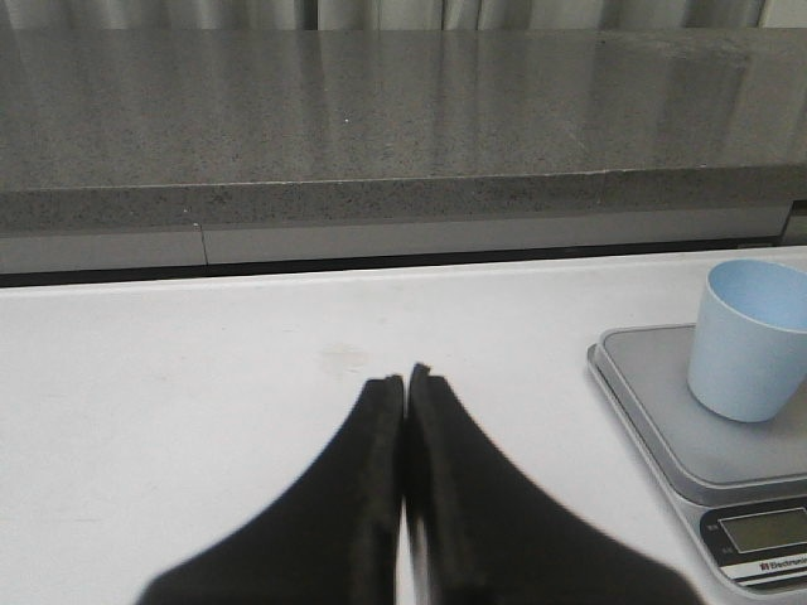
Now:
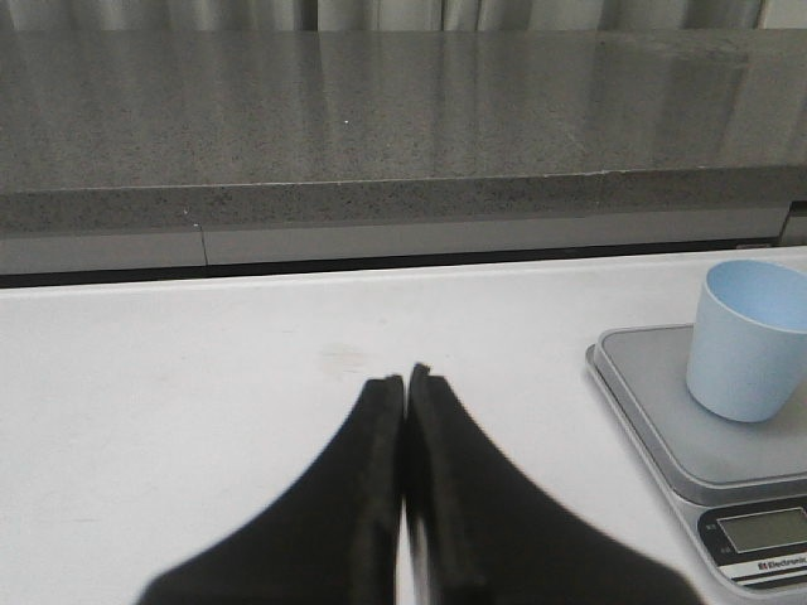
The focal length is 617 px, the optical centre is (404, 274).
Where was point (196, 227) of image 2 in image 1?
[195, 226]
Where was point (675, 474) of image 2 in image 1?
[676, 474]
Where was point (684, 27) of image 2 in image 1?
[684, 26]
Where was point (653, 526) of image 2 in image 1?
[655, 526]
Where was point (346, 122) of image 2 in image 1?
[346, 121]
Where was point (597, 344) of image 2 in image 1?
[598, 344]
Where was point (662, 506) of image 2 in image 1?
[664, 506]
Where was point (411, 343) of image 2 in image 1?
[412, 342]
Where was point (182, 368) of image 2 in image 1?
[182, 368]
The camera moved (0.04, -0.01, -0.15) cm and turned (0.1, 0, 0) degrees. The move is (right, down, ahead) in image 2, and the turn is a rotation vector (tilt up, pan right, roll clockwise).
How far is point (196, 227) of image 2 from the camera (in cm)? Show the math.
Match in image 1: (195, 226)
Lens distortion: small
Without the rotation = (195, 226) rotated by (-0.1, 0, 0) degrees = (195, 227)
Parallax in x = 195 - 196 = -1 px, too small to triangulate
Depth ≈ 55.8 cm
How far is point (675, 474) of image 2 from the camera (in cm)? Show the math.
Match in image 1: (676, 474)
Lens distortion: small
Without the rotation = (676, 474) rotated by (-0.1, 0, 0) degrees = (676, 475)
Parallax in x = 676 - 675 = 1 px, too small to triangulate
Depth ≈ 36.7 cm
